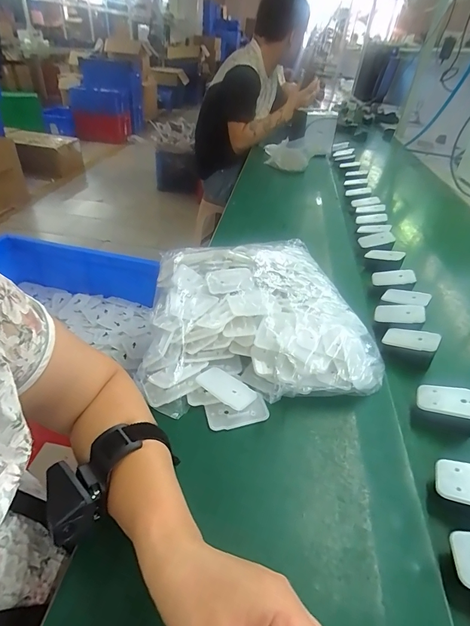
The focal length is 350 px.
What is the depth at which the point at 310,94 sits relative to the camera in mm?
1145

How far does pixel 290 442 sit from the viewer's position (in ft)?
1.23

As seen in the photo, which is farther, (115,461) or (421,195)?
(421,195)

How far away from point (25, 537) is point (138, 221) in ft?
7.10

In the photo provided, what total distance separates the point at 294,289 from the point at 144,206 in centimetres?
204.8

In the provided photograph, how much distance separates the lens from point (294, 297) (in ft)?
1.61

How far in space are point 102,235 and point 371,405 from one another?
209.1cm

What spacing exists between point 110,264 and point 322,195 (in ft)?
1.98

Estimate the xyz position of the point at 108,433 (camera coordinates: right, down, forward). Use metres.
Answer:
(-0.106, 0.101, 0.294)

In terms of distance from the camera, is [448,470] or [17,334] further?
[448,470]

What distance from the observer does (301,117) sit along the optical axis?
1137 millimetres

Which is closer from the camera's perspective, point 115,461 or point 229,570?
point 229,570

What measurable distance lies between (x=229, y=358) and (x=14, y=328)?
254 mm

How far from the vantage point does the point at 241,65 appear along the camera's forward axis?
3.818 ft

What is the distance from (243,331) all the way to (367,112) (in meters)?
1.92

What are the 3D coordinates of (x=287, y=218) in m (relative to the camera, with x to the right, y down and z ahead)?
(0.180, -0.322, 1.185)

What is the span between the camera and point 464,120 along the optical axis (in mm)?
1179

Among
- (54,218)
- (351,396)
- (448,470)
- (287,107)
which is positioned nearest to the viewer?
(448,470)

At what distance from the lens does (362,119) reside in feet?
5.91

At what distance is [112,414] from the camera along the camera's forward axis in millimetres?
311

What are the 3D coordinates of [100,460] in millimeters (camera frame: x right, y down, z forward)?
(-107, 117, 277)

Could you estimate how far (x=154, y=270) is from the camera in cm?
82.9

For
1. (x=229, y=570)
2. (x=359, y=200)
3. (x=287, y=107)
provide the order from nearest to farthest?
(x=229, y=570) < (x=359, y=200) < (x=287, y=107)
